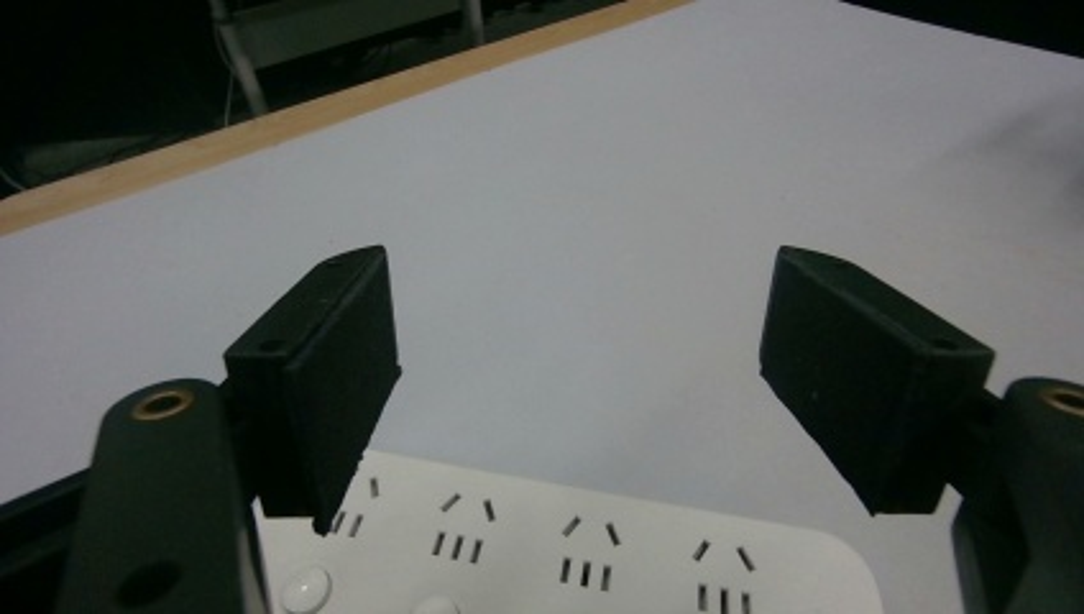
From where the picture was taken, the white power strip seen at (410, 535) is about 18.5 centimetres away.
